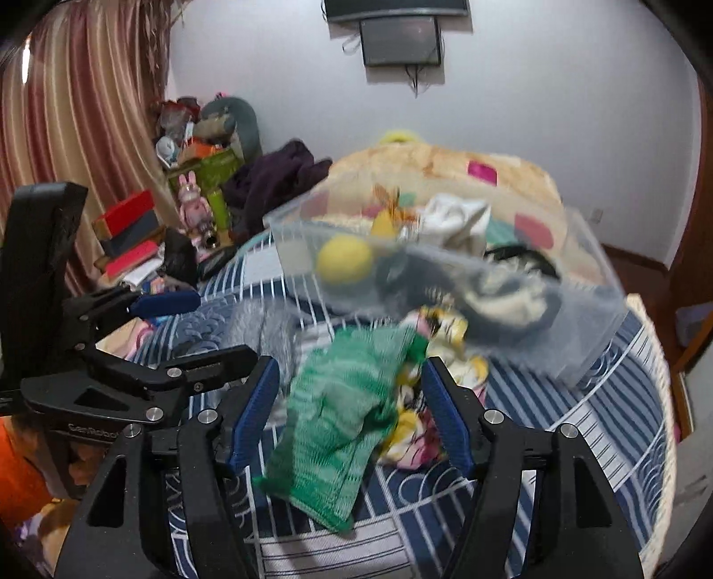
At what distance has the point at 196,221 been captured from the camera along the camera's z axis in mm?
979

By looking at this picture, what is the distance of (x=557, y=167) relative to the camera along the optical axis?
3.552 ft

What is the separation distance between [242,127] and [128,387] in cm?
179.0

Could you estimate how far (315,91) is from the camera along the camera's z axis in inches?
49.86

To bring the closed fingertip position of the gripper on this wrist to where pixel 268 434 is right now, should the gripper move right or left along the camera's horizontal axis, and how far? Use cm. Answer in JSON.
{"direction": "left", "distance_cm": 5.0}

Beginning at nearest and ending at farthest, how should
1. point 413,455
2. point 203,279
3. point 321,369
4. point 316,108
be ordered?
1. point 413,455
2. point 321,369
3. point 203,279
4. point 316,108

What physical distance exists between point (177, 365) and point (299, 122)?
1.726 metres

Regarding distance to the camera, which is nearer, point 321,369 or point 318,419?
point 318,419

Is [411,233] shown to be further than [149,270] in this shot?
No

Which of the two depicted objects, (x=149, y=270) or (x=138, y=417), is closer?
(x=138, y=417)

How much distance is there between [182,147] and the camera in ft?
4.468

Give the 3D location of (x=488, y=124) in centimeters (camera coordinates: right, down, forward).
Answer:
(73.5, -90.5, 110.7)

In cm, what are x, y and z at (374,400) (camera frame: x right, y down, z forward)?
(1.2, 4.6, 11.6)

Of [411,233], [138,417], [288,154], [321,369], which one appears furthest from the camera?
[288,154]

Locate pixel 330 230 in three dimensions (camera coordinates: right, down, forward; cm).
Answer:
(-1.1, -4.0, 16.5)

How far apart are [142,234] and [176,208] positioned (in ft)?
2.458

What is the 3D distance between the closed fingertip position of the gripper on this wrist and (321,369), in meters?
0.018

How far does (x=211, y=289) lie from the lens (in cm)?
26.7

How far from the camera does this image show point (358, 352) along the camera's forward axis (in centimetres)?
13.6

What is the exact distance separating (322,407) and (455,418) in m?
0.064

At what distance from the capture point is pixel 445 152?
688mm

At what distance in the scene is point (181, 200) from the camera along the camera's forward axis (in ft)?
3.048

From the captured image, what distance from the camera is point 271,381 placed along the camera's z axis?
0.343ft

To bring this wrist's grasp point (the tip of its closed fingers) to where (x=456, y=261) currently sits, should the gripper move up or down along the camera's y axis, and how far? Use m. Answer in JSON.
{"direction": "up", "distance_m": 0.054}

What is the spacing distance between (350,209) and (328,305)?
14.1 centimetres

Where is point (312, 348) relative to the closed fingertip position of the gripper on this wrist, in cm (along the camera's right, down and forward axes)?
(-2.8, 0.2, 6.8)

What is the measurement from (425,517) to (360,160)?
0.833 metres
